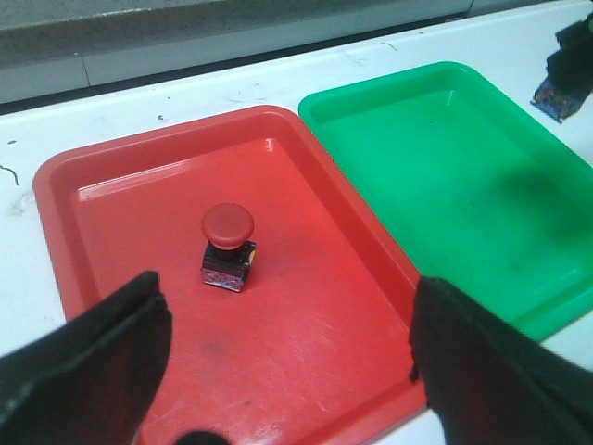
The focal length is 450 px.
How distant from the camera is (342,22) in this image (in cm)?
62.1

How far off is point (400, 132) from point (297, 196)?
6.54 inches

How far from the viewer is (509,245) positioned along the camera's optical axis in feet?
1.456

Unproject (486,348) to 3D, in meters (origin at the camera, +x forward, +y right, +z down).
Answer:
(0.081, 0.033, 0.026)

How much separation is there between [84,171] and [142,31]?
168 millimetres

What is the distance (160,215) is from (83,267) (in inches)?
3.15

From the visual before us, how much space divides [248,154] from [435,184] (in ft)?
0.664

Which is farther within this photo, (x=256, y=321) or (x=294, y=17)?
(x=294, y=17)

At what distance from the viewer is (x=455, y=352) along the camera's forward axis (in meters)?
0.091

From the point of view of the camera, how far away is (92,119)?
0.491 meters

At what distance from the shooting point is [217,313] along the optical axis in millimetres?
363

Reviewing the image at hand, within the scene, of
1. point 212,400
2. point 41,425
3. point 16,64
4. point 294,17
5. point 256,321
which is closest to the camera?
point 41,425

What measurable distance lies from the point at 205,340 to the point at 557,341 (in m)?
0.287

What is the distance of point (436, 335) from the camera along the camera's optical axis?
97 millimetres

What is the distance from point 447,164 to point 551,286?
16.2 cm

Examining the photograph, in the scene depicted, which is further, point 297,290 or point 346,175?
point 346,175

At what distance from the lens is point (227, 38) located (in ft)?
1.797

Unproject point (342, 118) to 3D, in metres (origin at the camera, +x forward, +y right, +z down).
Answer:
(0.539, 0.054, -0.099)

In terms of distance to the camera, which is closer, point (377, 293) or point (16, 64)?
point (377, 293)

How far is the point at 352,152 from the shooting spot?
0.505m

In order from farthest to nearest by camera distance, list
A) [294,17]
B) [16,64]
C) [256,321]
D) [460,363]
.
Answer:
[294,17] > [16,64] > [256,321] > [460,363]

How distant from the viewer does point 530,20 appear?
2.460 feet

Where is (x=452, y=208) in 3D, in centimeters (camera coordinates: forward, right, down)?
(46.8, 15.9, 0.6)
